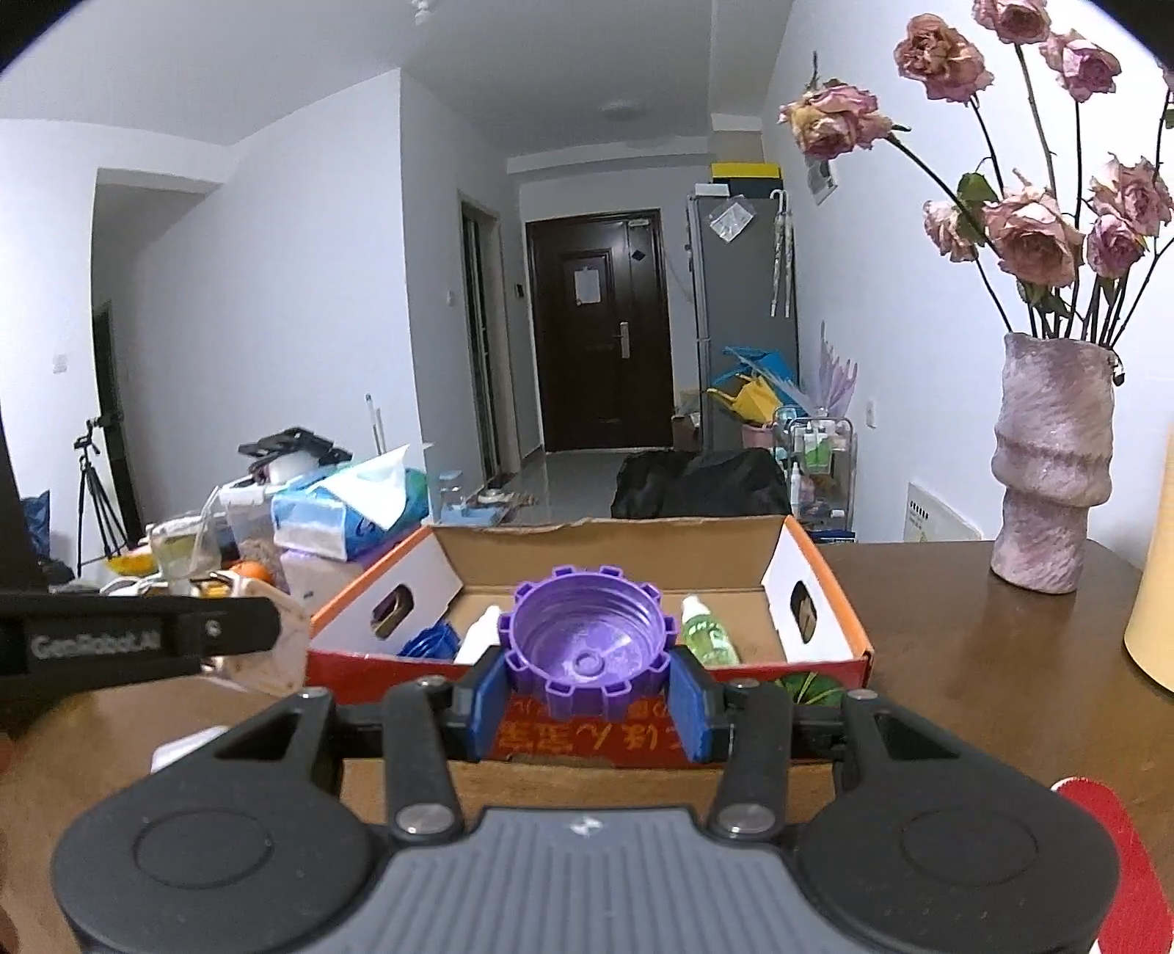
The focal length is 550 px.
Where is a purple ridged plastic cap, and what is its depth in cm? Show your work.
Pixel: (588, 654)
Endpoints: (501, 643), (672, 643)
Span in the image = 672 - 501 = 171 px
Physical span ≈ 4.5 cm
Depth = focal length * physical span / span in the image = 550 * 4.5 / 171 = 14.5 cm
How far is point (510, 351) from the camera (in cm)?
401.2
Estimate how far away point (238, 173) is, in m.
2.318
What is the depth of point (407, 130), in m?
2.258
